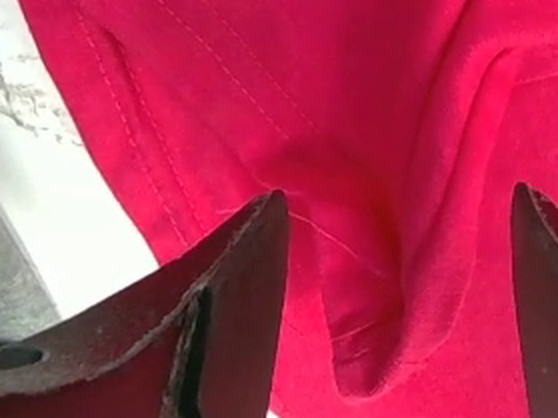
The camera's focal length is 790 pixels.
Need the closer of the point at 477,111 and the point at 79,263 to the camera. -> The point at 477,111
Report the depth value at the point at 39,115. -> 0.193 metres
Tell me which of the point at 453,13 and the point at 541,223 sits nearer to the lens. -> The point at 541,223
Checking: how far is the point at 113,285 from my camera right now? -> 0.220 metres
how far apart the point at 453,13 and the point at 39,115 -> 0.101 metres
